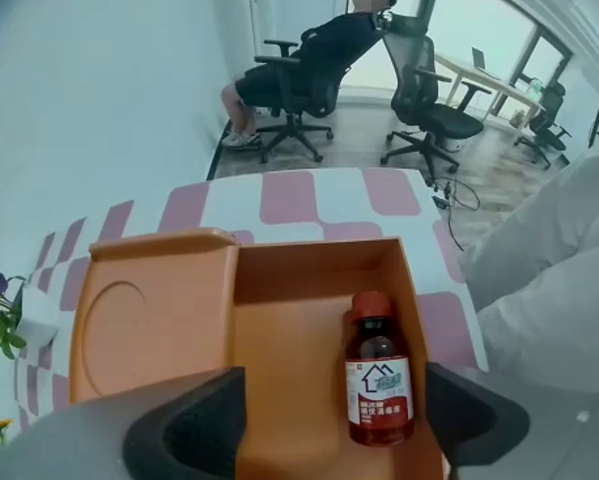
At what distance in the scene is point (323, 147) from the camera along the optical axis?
62.79 inches

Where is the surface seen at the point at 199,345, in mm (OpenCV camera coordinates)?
(-62, 60, 105)

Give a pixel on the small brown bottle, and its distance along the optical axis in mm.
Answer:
[378,376], 94 mm

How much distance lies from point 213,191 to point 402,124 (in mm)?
2236

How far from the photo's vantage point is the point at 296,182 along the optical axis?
0.258 metres

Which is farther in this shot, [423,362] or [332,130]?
[332,130]

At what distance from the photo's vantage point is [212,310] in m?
0.114

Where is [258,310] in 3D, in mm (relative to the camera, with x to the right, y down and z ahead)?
(-37, 60, 166)

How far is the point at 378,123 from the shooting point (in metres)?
1.797

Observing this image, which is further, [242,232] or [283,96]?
[283,96]

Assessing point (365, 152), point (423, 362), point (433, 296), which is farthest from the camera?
point (365, 152)

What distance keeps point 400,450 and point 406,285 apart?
0.140 m

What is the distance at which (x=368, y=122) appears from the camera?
181.5cm

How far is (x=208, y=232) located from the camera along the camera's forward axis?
0.127 meters

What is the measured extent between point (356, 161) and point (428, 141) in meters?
0.603

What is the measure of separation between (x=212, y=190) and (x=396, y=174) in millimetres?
253

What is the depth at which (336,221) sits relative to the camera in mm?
220

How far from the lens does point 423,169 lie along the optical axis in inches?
55.58
